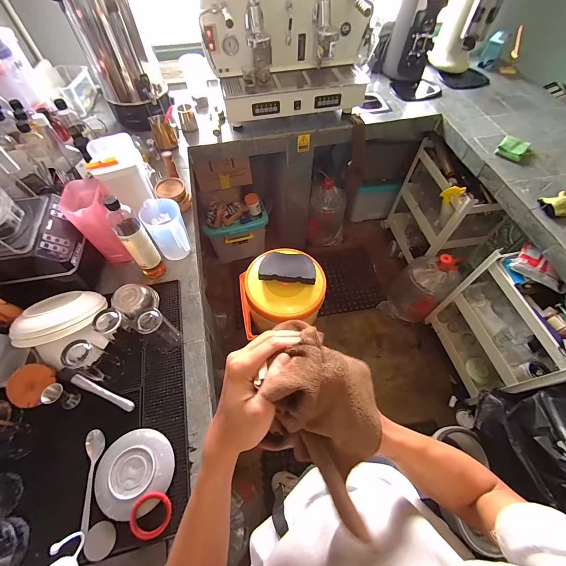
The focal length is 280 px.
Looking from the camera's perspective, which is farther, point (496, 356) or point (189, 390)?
point (496, 356)

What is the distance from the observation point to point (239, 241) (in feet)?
6.297

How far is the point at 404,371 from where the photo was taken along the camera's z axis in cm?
175.1

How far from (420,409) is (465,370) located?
0.333m

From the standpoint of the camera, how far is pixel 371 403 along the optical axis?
0.337 metres

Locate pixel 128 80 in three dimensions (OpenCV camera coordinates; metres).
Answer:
(-0.665, -0.869, 1.203)

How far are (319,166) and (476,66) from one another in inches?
42.86

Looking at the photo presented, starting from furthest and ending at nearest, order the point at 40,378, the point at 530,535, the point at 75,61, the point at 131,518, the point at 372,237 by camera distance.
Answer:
the point at 372,237 > the point at 75,61 > the point at 40,378 > the point at 131,518 > the point at 530,535

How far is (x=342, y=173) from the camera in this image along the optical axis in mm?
1591

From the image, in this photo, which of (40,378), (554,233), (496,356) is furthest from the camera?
(496,356)

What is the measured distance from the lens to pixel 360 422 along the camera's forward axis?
1.027ft

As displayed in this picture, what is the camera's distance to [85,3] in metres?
0.989

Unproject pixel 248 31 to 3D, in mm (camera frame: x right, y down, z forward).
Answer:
(-141, -1025, 1139)

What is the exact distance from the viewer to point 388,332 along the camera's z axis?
187.3cm

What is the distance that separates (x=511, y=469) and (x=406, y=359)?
717 millimetres

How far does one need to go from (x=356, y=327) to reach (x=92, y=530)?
161.6 centimetres

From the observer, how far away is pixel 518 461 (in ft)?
3.615

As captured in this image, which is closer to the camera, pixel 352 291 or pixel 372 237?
pixel 352 291

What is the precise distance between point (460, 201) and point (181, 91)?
1535mm

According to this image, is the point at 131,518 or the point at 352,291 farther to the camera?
the point at 352,291

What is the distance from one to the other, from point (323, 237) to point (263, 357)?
1920mm

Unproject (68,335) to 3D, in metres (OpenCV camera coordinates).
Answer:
(-0.539, 0.133, 0.706)

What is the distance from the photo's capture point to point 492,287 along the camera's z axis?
5.066ft
